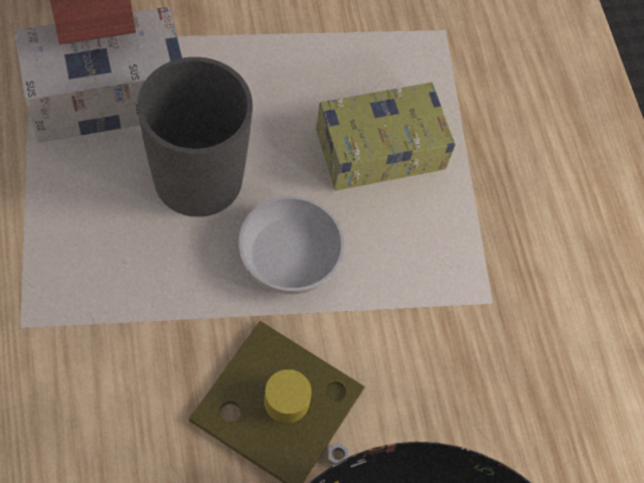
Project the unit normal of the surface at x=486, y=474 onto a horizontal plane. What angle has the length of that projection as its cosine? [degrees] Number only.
19
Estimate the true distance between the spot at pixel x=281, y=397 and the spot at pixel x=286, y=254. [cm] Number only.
14.4
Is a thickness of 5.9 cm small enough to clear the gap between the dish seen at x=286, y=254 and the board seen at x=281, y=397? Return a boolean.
False
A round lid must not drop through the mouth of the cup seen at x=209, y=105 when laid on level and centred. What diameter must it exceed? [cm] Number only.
8.4
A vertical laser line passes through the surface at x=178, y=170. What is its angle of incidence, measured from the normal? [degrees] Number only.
87
